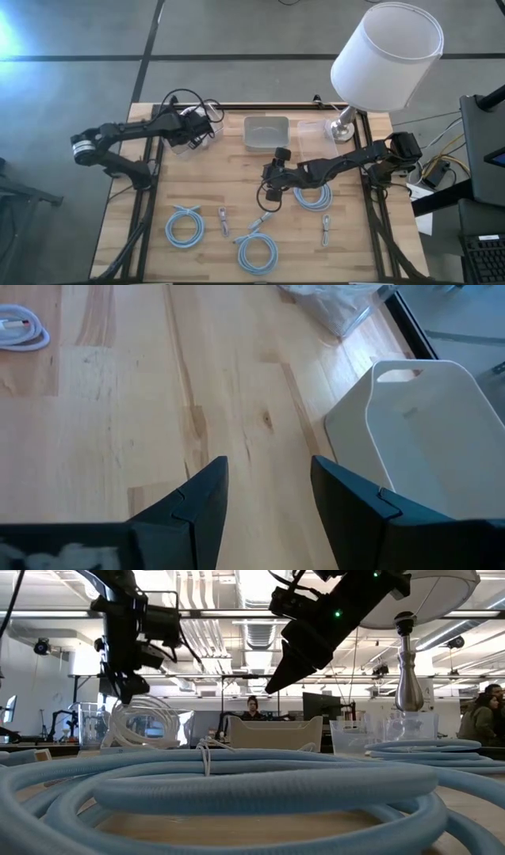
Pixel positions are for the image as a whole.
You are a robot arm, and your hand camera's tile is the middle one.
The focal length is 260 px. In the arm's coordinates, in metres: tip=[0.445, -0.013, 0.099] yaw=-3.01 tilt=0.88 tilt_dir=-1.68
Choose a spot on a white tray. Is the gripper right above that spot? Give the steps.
White tray: at (427, 435)
Spot straight below the gripper: (226, 512)
Offset right in the picture ~ 0.228 m
Offset up in the picture ~ 0.095 m
Picture right, in the arm's axes = (cos(yaw), sin(yaw)) = (cos(-3.01), sin(-3.01)) = (-0.991, -0.131)
Picture up, in the arm's axes = (-sin(yaw), cos(yaw)) = (0.131, -0.991)
Move = offset right * picture right + offset up * picture up = 0.228 * (-0.991, -0.131) + 0.095 * (0.131, -0.991) = (-0.214, -0.124) m
Target = tip + move = (0.445, -0.013) + (-0.214, -0.124) = (0.231, -0.137) m
Length of the move = sqrt((-0.214)**2 + (-0.124)**2) = 0.247 m
Lined up (within 0.02 m)? 0.247 >= 0.02, so no
